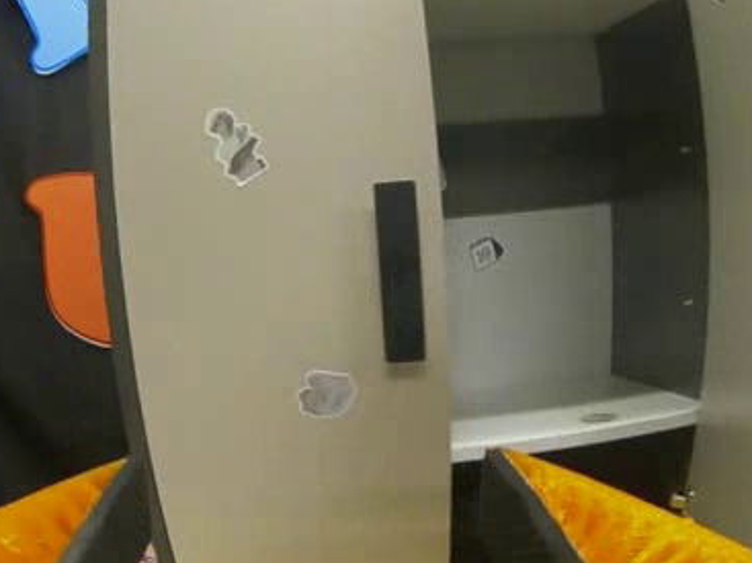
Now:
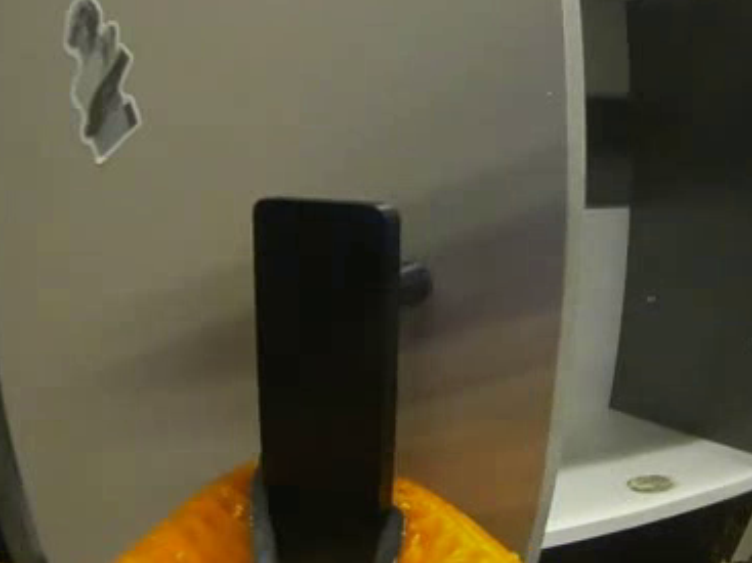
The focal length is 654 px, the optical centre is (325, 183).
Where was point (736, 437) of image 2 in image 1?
[681, 386]
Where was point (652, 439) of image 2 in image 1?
[625, 392]
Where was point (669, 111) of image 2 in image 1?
[624, 126]
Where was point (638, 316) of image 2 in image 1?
[620, 292]
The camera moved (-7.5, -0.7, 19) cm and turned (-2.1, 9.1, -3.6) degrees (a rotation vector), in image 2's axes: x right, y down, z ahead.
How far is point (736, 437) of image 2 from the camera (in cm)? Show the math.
In image 1: (681, 386)
Lens distortion: too large to triangulate
Estimated depth ≈ 38.7 cm
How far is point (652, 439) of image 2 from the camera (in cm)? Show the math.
In image 1: (625, 392)
Lens distortion: too large to triangulate
Estimated depth ≈ 48.6 cm
